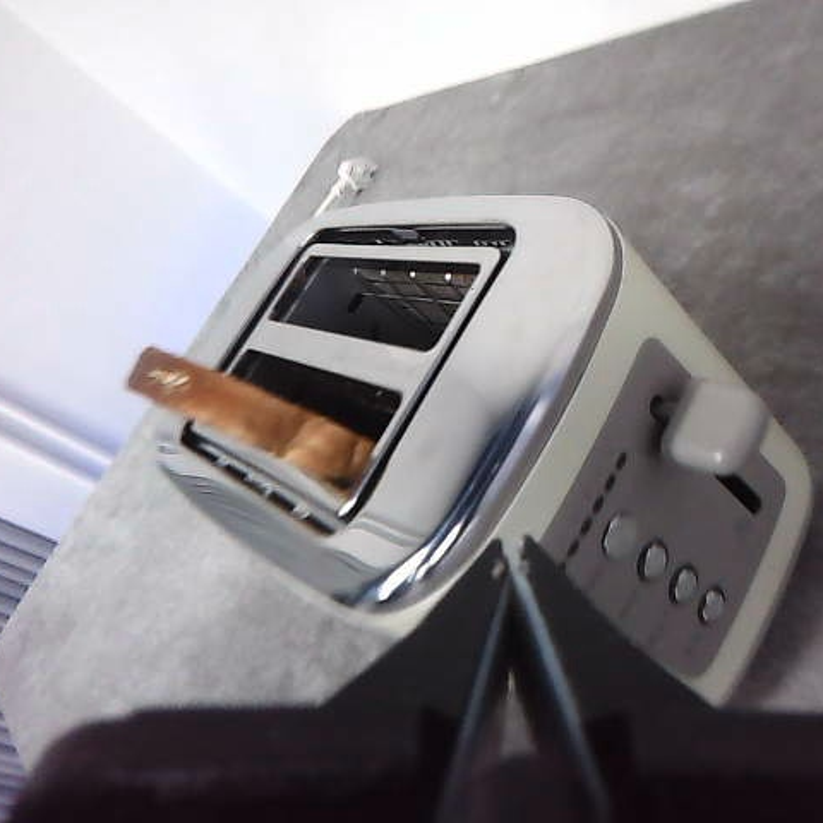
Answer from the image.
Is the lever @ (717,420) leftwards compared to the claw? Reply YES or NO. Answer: NO
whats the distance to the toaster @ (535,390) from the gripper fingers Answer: 9.7cm in a straight line.
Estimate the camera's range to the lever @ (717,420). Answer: Roughly 22.6cm from the viewpoint.
